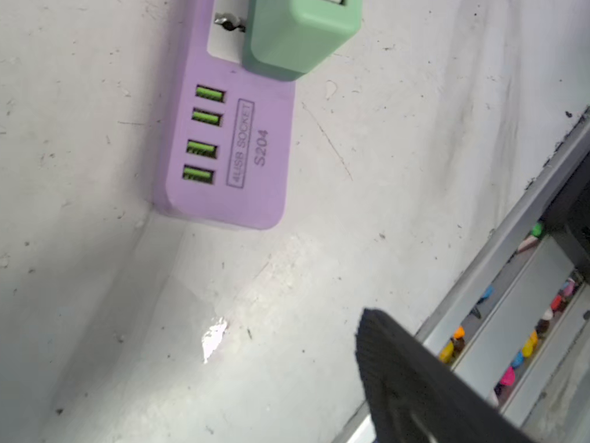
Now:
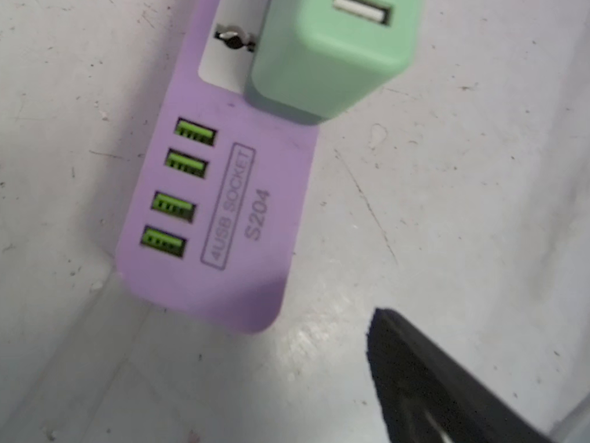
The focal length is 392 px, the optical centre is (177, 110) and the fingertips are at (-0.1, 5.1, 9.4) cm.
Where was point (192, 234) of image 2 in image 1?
[217, 167]
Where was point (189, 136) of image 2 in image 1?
[206, 97]
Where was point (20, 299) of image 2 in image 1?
[80, 242]
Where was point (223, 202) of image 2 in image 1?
[236, 141]
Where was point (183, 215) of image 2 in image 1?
[208, 155]
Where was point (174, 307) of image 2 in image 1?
[209, 221]
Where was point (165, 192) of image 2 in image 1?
[194, 139]
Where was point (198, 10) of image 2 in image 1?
[200, 3]
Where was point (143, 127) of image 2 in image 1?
[158, 99]
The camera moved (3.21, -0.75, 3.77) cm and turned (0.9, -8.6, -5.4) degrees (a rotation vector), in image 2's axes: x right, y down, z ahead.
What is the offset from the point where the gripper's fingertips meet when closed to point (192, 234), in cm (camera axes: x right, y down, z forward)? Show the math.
Same point in image 1: (217, 167)
Lens distortion: small
Corrected for the turn = (217, 167) rotated by (-0.9, 8.6, 5.4) degrees = (272, 181)
Shift in x = 272 - 192 = 80 px
Pixels from centre = 272 - 177 = 95 px
Depth = (focal length * move right - pixels from centre * move ahead) / shift = (392 * 3.21 - 95 * 3.77) / 80 = (1258.32 - 358.15) / 80 = 900.17 / 80 = 11.3 cm
Right of the camera ~ 0.4 cm
Down from the camera ~ 3.3 cm
Offset = (right, down, depth) - fingertips = (0.4, 3.3, 11.3) - (-0.1, 5.1, 9.4) = (0.5, -1.8, 1.9) cm
Between the fingers? no
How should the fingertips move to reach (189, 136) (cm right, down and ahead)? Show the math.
Same point in image 1: (206, 97)
Lens distortion: small
Corrected for the turn = (206, 97) rotated by (-0.9, 8.6, 5.4) degrees = (267, 109)
Shift in x = 267 - 189 = 78 px
Pixels from centre = 267 - 177 = 90 px
Depth = (focal length * move right - pixels from centre * move ahead) / shift = (392 * 3.21 - 90 * 3.77) / 78 = (1258.32 - 339.3) / 78 = 919.02 / 78 = 11.8 cm
Right of the camera = (x - centre x) * depth / focal length = (189 - 177) * 11.8 / 392 = 0.4 cm
Down from the camera = (y - centre y) * depth / focal length = (136 - 110) * 11.8 / 392 = 0.8 cm
Offset = (right, down, depth) - fingertips = (0.4, 0.8, 11.8) - (-0.1, 5.1, 9.4) = (0.5, -4.3, 2.4) cm
Between the fingers? no
